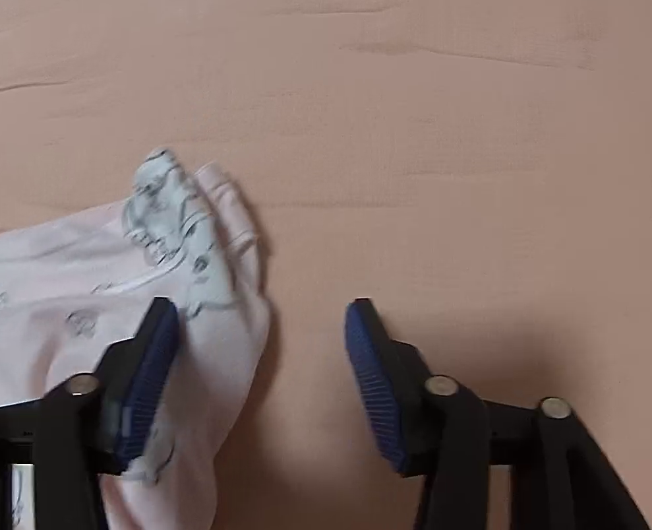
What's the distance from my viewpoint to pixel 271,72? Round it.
About 17 cm.
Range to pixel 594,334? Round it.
About 13 cm.
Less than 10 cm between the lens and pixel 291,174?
No.
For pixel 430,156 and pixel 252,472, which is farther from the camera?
Pixel 430,156.
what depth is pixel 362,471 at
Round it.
About 12 cm.
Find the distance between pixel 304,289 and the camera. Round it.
About 14 cm.
